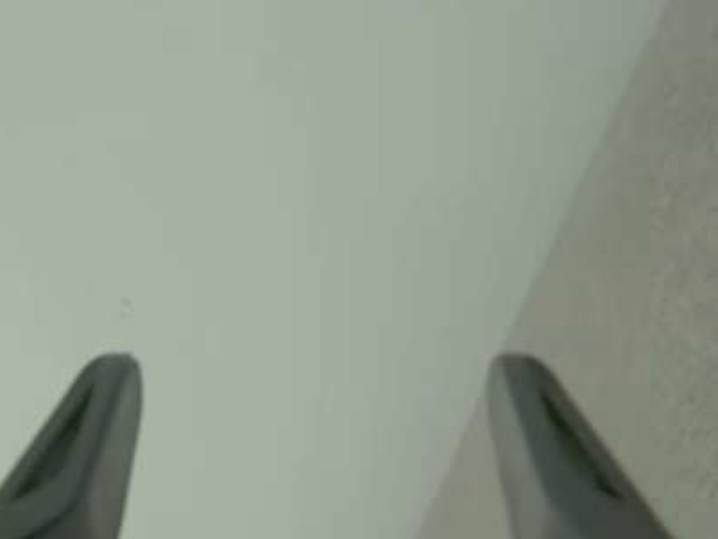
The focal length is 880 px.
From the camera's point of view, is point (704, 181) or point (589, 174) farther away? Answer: Point (589, 174)
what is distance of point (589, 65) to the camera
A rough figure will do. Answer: 61 cm
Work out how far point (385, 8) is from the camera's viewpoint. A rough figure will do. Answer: 59 cm
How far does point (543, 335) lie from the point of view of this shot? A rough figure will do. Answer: 44 cm
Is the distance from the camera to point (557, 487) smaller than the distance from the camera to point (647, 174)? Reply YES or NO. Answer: YES
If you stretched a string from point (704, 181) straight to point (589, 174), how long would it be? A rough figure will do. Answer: 14 cm
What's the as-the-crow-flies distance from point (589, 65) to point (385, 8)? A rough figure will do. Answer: 14 cm
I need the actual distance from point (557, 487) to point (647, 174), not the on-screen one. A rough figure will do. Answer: 30 cm
